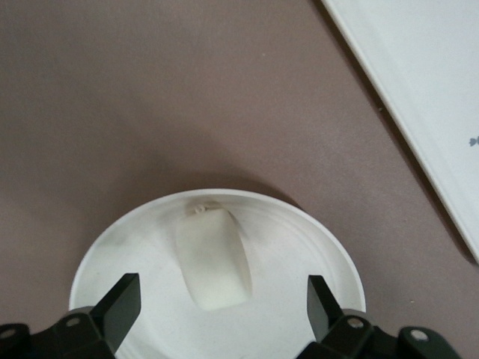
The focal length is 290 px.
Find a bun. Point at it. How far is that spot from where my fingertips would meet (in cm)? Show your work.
Where the fingertips would meet: at (223, 292), depth ≈ 16.4 cm
Bun: at (213, 259), depth ≈ 18.2 cm
Ahead = object depth − fingertip depth = 18.2 − 16.4 = 1.8 cm
Right of the fingertips ≈ -0.7 cm
Down from the fingertips ≈ -1.4 cm
Straight-line distance = √(ahead² + right² + down²) = √(1.8² + (-0.7)² + (-1.4)²) = 2.4 cm
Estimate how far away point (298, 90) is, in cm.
17.7
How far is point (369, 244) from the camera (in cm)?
20.5
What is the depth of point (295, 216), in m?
0.188
